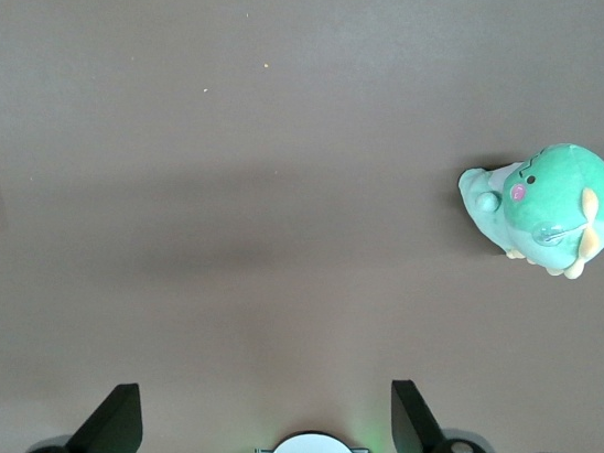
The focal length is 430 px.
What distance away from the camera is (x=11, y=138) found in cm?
56.7

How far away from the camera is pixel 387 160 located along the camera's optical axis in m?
0.563

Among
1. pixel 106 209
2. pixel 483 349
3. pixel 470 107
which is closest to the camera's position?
pixel 470 107

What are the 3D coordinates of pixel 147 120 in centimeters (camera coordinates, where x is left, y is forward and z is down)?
(20.3, 55.6, -13.9)

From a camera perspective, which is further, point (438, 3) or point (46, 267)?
point (46, 267)

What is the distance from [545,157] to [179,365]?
57.4 cm

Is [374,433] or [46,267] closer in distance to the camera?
[46,267]

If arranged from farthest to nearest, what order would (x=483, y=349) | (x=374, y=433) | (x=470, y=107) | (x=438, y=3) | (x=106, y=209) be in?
(x=374, y=433) > (x=483, y=349) > (x=106, y=209) > (x=470, y=107) > (x=438, y=3)

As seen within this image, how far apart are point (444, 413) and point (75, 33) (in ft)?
2.493

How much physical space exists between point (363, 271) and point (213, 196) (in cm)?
23.5

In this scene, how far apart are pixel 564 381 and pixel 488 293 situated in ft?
0.661

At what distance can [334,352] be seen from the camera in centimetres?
65.0

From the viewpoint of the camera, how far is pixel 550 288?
61.0cm

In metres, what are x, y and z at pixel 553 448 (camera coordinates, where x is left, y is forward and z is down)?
(-0.412, 0.691, 0.362)

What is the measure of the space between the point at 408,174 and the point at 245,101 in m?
0.233

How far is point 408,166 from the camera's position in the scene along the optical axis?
56.5 centimetres

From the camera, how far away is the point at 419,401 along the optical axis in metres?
0.130

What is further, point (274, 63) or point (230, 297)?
point (230, 297)

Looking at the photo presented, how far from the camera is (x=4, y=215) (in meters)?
0.600

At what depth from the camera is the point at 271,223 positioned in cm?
59.3

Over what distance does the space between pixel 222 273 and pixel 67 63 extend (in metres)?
0.341

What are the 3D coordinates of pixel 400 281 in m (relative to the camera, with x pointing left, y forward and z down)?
(-0.141, 0.613, 0.079)

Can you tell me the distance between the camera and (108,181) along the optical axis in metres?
0.581
